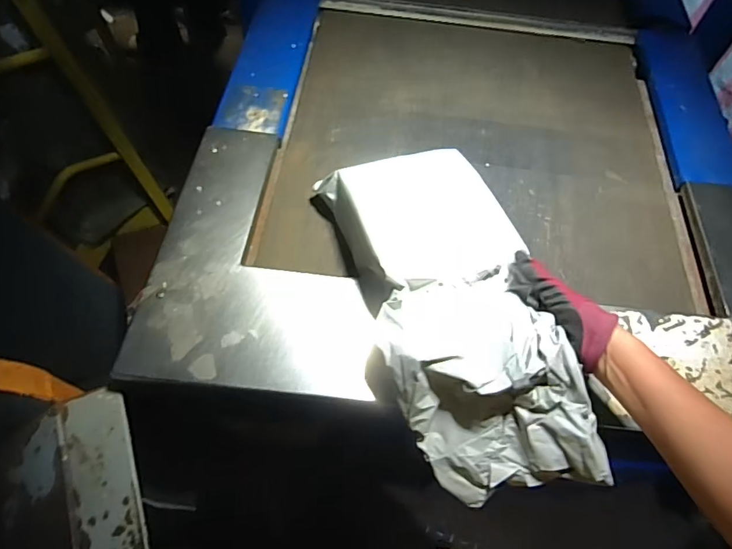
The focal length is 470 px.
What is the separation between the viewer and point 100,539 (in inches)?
19.28

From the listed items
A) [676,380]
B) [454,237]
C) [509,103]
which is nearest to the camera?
[676,380]

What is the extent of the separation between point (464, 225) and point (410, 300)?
126 millimetres

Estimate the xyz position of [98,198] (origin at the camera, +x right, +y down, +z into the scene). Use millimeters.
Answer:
(-836, -238, 1518)

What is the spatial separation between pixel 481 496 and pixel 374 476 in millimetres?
874

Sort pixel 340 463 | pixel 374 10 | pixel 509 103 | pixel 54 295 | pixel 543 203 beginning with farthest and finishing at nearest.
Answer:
1. pixel 54 295
2. pixel 340 463
3. pixel 374 10
4. pixel 509 103
5. pixel 543 203

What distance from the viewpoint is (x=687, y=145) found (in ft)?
2.416

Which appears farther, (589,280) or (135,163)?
(135,163)

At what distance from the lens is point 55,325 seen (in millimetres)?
1556

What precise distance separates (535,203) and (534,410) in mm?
357

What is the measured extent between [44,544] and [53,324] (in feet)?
4.118

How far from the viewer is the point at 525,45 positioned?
896 mm

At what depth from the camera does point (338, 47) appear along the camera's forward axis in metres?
0.850

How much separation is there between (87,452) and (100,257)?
1.223 metres

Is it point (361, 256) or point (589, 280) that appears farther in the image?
point (589, 280)

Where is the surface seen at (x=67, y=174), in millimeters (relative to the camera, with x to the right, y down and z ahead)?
(-827, -279, 1350)

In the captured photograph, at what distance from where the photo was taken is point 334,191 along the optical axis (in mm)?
638

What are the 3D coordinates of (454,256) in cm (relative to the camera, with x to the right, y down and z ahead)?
(10.3, -2.1, 53.5)

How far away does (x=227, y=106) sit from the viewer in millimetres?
743

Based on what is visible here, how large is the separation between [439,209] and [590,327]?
0.752 feet

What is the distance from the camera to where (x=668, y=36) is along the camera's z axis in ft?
2.910

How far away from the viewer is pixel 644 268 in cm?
64.5

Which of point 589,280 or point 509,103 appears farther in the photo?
point 509,103
